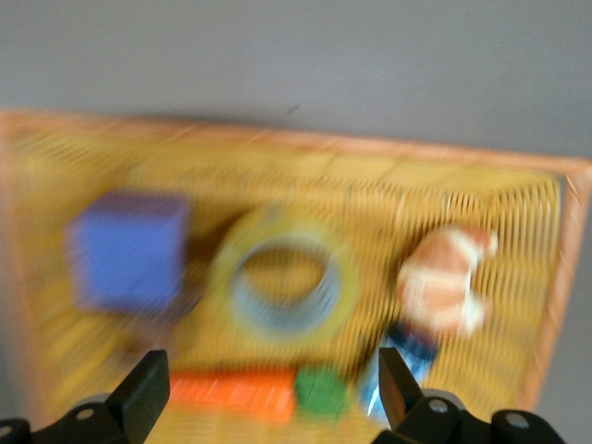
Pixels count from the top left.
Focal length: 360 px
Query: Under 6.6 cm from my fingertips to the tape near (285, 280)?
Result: No.
